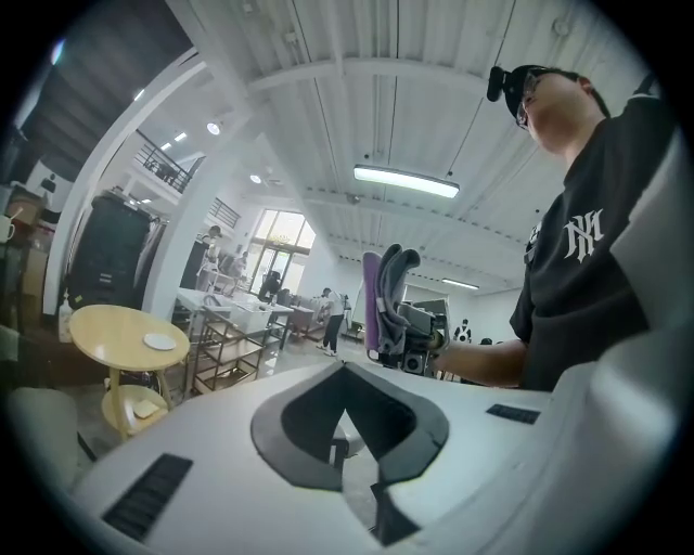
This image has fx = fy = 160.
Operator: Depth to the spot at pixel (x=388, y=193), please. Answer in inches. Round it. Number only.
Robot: 87
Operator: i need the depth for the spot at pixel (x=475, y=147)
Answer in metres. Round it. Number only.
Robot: 1.10
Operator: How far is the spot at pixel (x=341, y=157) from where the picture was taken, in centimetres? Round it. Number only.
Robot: 179
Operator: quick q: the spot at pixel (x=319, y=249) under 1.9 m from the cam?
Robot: No
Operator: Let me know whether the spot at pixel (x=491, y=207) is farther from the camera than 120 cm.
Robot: Yes
